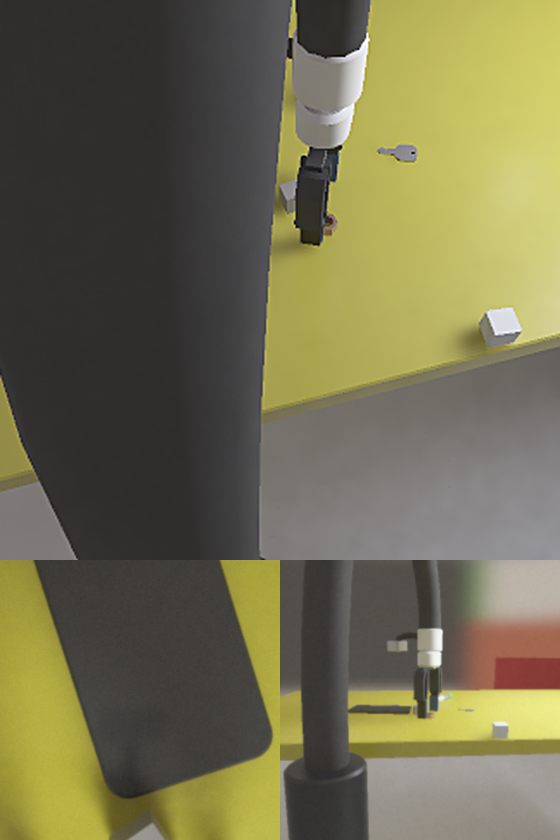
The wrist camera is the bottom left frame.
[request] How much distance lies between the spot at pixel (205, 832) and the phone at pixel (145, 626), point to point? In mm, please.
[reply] 91 mm.
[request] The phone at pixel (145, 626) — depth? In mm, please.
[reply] 140 mm.
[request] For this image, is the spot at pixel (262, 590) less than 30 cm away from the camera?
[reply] Yes.
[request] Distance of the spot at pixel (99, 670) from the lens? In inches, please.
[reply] 5.5 in.
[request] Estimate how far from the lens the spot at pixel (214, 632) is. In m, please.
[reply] 0.141 m.
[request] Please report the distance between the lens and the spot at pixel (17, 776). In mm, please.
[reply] 142 mm.
